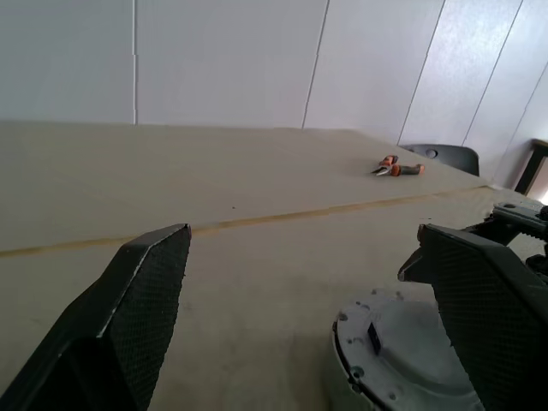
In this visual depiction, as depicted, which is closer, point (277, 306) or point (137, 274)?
point (137, 274)

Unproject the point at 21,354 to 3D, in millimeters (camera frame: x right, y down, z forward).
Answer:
(-127, 75, 168)

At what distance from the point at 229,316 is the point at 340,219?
0.20 m

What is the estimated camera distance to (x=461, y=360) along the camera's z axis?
0.08 metres

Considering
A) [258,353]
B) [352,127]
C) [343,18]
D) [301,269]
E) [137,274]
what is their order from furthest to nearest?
[352,127] → [343,18] → [301,269] → [258,353] → [137,274]

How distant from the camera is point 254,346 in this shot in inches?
7.79

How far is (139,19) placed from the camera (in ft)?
1.85

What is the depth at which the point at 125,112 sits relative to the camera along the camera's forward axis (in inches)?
24.11

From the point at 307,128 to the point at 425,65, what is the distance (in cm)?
41.0

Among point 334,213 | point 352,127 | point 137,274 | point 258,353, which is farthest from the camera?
point 352,127

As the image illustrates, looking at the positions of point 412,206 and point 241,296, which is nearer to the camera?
point 241,296

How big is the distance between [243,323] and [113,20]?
561 millimetres

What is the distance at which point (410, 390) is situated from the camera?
0.475 ft

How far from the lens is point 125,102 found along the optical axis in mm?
605

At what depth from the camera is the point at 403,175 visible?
1.972 ft

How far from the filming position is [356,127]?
0.91 meters

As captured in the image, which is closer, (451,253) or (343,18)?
(451,253)

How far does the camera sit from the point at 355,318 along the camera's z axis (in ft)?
0.59

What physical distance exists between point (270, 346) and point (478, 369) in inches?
5.60

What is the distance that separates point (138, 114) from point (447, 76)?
0.89m

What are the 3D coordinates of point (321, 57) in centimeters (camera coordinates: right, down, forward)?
(10.9, -34.4, 77.6)

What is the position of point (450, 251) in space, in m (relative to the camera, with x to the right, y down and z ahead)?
(0.046, 0.012, 0.087)

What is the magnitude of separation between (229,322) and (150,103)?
0.53m
